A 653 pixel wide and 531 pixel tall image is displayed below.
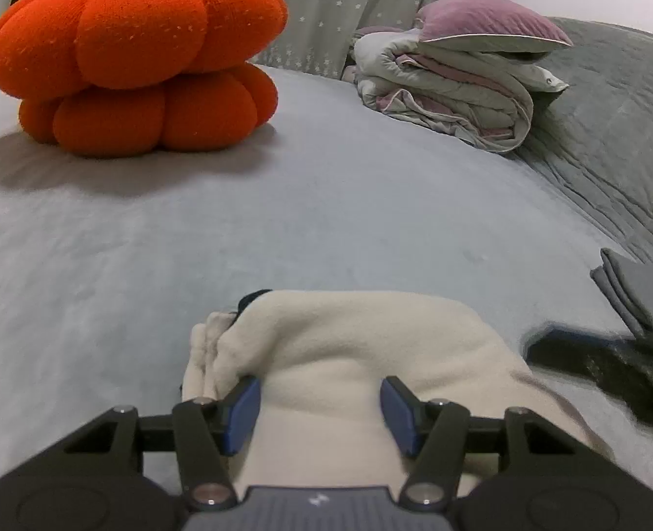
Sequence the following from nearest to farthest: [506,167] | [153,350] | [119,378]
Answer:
1. [119,378]
2. [153,350]
3. [506,167]

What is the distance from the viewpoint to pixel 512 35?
2.278ft

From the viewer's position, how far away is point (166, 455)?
0.13 meters

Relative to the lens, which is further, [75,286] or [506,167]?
[506,167]

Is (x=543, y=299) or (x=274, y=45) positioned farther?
(x=274, y=45)

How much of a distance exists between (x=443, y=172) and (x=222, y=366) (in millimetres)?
560

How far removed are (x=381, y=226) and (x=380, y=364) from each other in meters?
0.23

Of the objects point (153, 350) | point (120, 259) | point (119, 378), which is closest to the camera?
point (119, 378)

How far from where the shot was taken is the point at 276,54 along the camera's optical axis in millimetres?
2053

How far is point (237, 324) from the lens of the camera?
0.15m

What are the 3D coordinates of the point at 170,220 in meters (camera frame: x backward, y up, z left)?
(-0.273, 0.038, 0.125)

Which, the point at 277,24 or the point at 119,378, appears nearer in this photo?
the point at 119,378

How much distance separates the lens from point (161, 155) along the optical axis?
0.37 meters

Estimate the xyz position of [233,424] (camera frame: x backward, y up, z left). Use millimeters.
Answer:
(-94, -44, 27)

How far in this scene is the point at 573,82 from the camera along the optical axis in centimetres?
86.7

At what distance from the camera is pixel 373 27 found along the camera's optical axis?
1918 millimetres

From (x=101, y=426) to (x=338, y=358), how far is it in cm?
9.8

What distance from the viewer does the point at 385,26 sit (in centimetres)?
199.9

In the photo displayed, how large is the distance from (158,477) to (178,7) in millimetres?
343

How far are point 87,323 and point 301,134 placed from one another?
1.499 ft

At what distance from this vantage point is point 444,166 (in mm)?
632

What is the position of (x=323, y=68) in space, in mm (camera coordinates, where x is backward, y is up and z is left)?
(-2147, 1293, 12)

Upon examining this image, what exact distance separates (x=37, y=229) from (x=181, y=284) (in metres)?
0.14
